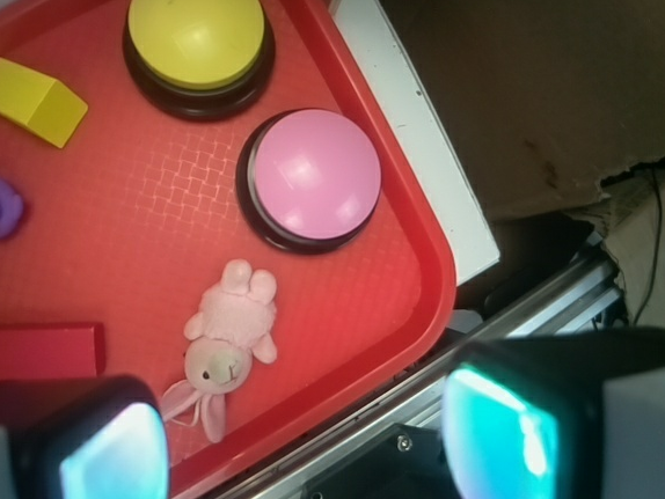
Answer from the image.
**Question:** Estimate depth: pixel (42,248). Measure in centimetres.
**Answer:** Roughly 19.4 centimetres from the viewpoint.

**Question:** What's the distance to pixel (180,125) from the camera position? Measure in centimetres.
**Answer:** Somewhere near 21.4 centimetres.

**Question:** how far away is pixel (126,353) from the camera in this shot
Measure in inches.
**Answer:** The camera is 8.0 inches from pixel (126,353).

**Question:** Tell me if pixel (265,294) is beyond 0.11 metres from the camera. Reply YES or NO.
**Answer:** YES

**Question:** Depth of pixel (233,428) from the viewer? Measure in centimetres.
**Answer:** Roughly 21.9 centimetres.

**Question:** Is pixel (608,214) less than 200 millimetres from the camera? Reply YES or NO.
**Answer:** NO

